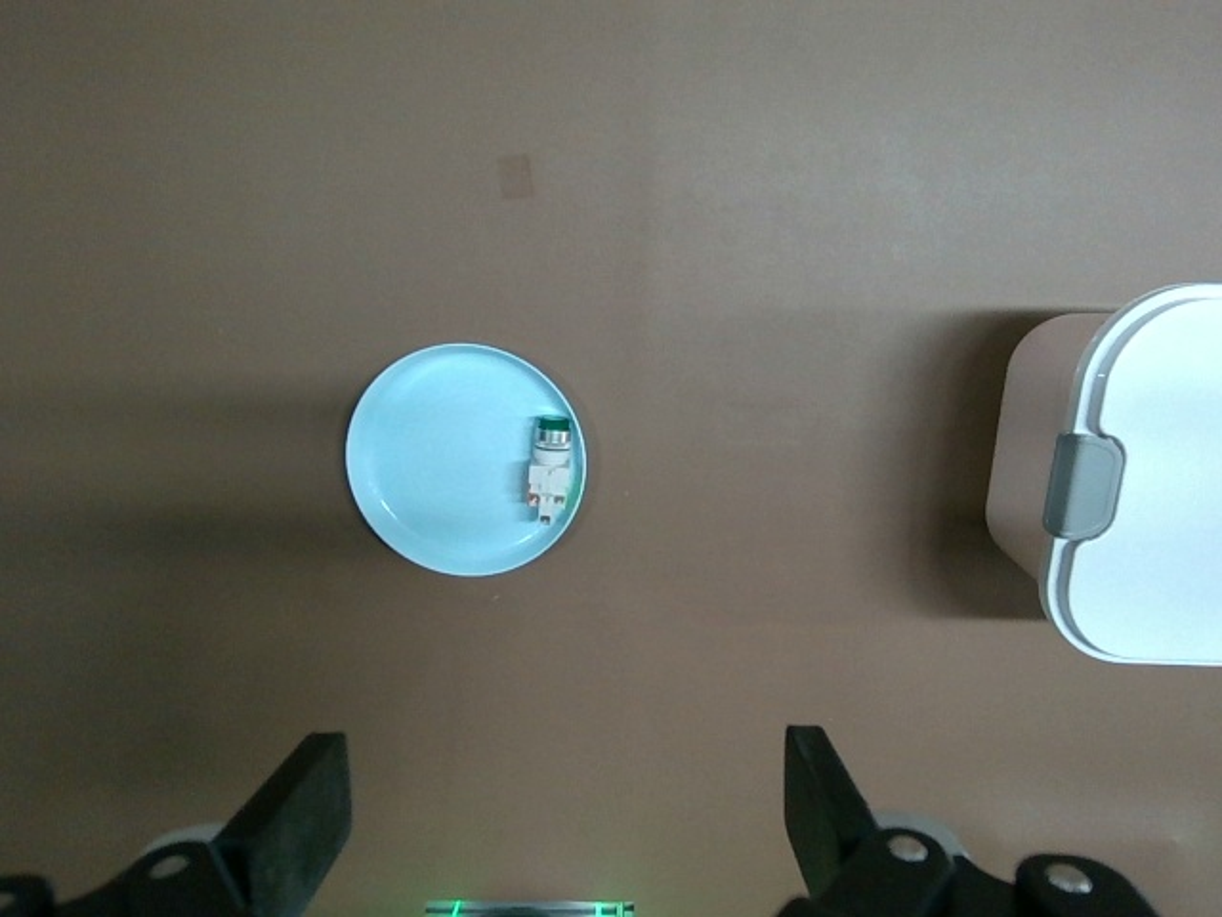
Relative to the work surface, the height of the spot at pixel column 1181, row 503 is 15.3 centimetres.
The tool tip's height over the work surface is 42.7 centimetres.
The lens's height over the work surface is 57.2 centimetres.
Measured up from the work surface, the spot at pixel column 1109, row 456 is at 15.1 centimetres.
